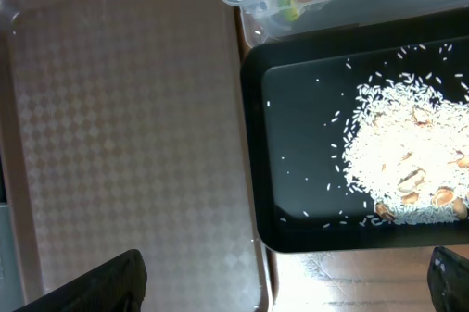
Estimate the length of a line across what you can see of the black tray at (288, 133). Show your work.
Physical size ≈ 19.0 cm
Opposite edges: (409, 19), (421, 246)
Size in the image = √((421 - 409)² + (246 - 19)²) = 227 px
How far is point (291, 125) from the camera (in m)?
0.298
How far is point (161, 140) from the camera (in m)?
0.324
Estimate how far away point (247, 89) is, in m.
0.286
